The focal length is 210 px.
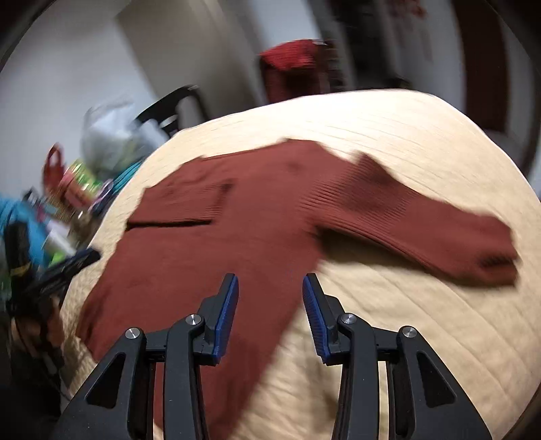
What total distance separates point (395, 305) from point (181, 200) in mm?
315

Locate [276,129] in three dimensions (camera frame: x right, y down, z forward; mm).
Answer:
(16, -200, 391)

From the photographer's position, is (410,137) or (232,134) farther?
(232,134)

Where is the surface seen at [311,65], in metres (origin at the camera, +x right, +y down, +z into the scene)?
(0.187, -0.705, 0.693)

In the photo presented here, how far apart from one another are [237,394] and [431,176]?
0.945 feet

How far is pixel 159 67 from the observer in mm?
822

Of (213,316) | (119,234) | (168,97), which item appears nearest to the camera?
(213,316)

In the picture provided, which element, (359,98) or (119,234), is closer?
(119,234)

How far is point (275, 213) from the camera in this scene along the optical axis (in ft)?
0.705

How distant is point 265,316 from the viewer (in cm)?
14.9

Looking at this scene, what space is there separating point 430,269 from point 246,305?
6.04 inches

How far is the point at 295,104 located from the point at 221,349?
0.545 m

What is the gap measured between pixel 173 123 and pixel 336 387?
98.6 cm

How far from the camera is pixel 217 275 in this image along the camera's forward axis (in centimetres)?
18.9

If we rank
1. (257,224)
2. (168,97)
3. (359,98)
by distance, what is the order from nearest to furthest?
(257,224) < (359,98) < (168,97)

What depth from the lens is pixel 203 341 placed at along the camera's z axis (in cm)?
6.9

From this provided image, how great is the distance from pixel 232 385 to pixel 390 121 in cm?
42.1

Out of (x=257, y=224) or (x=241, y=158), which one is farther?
(x=241, y=158)

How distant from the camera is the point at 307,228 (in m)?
0.182

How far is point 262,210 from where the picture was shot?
0.227 m

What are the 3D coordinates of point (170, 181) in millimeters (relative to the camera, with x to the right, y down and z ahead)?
(-195, -90, 374)

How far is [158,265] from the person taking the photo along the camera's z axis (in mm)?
229

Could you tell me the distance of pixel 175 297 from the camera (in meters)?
0.187
